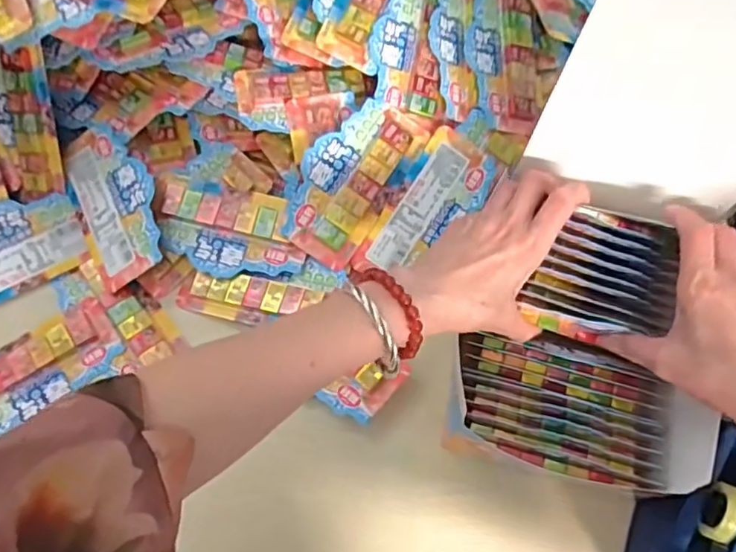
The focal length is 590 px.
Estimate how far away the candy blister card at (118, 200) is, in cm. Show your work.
Endpoints: (88, 130), (138, 276)
Real span ~ 13.5 cm
Span in the image = sqrt((138 - 88)**2 + (276 - 130)**2) = 154 px
Distance from the camera = focal length * real span / span in the image = 590 * 13.5 / 154 = 51.7 cm
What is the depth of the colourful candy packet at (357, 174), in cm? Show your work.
Endpoints: (389, 106), (300, 248)
Real span ~ 14.2 cm
Span in the image = sqrt((389 - 300)**2 + (248 - 106)**2) = 168 px
Distance from the camera = focal length * real span / span in the image = 590 * 14.2 / 168 = 49.9 cm
